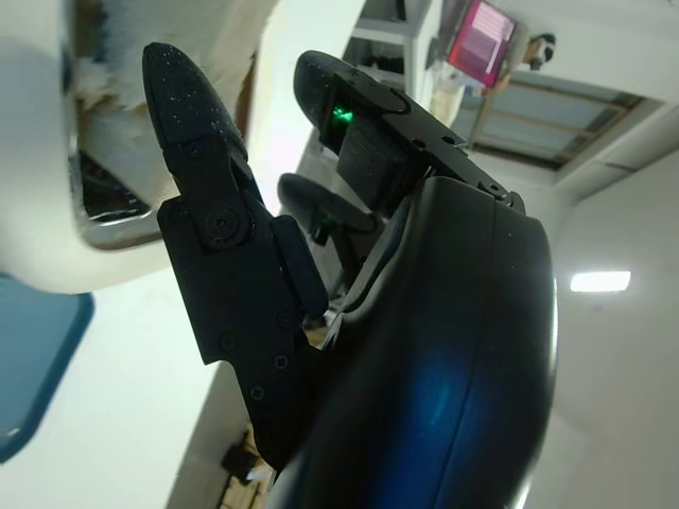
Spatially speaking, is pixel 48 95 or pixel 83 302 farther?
pixel 83 302

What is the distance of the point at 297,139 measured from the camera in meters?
0.547

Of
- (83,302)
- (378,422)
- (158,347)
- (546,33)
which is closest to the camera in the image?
(378,422)

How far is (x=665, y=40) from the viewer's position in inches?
68.35

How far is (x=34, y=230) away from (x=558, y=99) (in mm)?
3875

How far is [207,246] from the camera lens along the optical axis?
0.073 m

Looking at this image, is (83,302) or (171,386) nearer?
(83,302)

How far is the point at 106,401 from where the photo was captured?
0.360m

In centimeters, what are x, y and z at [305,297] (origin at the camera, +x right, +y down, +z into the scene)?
(-0.5, 1.1, 7.5)

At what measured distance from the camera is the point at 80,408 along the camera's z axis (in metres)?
0.327

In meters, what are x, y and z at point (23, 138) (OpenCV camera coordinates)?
(-0.087, -0.032, 0.089)

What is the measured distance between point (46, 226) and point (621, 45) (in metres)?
2.910

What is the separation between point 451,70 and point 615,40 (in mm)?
1427

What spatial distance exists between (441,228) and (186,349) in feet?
1.633

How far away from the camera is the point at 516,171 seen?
4.086 m

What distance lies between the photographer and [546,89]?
288.8 cm

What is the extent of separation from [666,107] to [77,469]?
358.7 centimetres

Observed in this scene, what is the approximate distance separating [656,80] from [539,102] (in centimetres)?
111.1

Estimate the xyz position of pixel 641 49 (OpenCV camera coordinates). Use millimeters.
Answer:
(1921, -1225, 1862)

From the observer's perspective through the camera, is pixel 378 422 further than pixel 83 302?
No

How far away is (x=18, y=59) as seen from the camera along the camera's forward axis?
0.082 metres

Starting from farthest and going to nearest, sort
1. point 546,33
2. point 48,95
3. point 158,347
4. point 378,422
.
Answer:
1. point 546,33
2. point 158,347
3. point 48,95
4. point 378,422

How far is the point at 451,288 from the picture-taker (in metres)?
0.061
